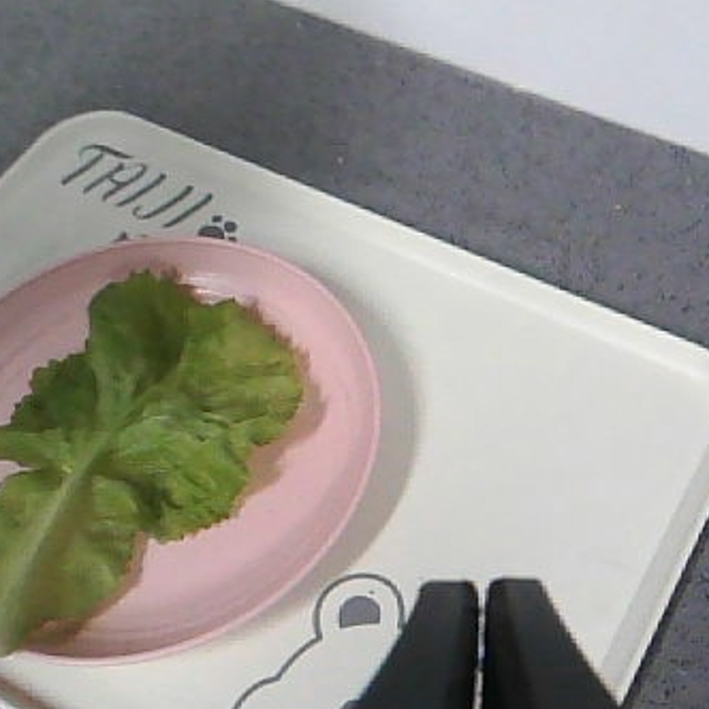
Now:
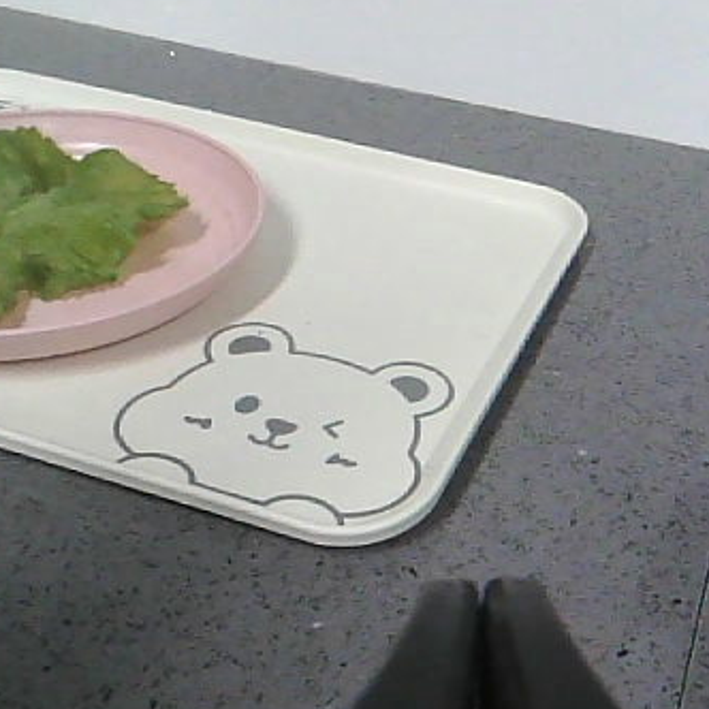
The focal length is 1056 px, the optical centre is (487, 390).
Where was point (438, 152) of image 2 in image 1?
[596, 241]
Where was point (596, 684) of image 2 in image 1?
on the gripper
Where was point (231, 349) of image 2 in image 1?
[341, 618]
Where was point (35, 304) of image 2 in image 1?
[151, 547]
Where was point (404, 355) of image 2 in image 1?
hidden
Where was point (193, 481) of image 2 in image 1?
out of view
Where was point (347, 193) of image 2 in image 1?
[482, 334]
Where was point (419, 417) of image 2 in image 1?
out of view
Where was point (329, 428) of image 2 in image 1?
out of view
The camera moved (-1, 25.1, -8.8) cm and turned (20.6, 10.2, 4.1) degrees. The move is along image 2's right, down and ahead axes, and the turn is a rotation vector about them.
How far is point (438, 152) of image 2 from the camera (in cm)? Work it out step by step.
Match in image 1: (596, 241)
Lens distortion: small
Without the rotation = (596, 241) rotated by (-20.6, -10.2, -4.1) degrees = (409, 625)
Disparity in y = 625 - 152 = 473 px
Pixels from centre = 625 - 390 = 235 px
Depth = (focal length · move down - pixels from centre · move ahead) / disparity = (1056 · 25.1 - 235 · (-8.8)) / 473 = (26505.6 - (-2068)) / 473 = 28573.6 / 473 = 60.4 cm
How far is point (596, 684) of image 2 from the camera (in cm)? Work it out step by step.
Match in image 1: it moves with the camera, so can't triangulate
Depth by eye ≈ 9.3 cm
